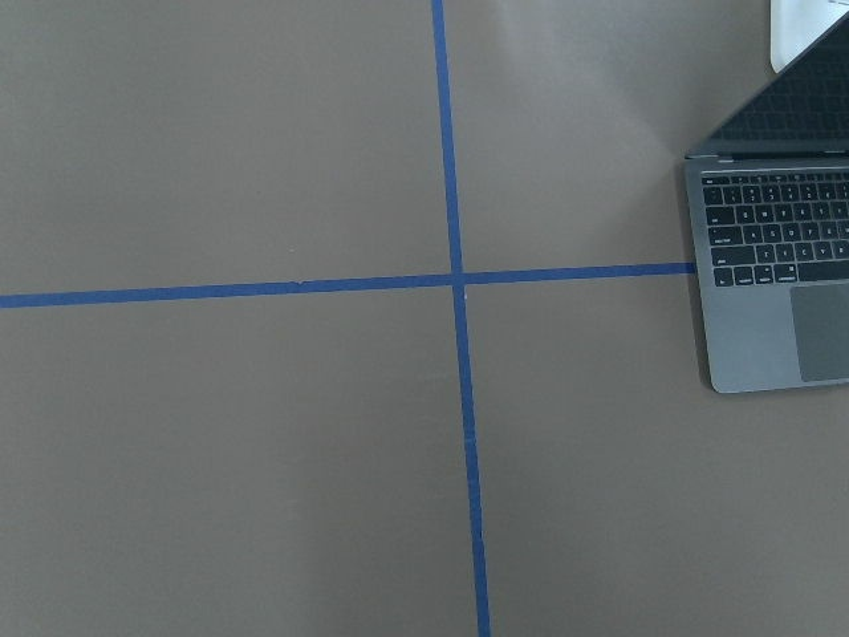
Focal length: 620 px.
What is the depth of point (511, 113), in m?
0.551
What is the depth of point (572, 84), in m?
0.560
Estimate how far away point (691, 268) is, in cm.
55.3
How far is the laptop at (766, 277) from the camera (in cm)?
52.4
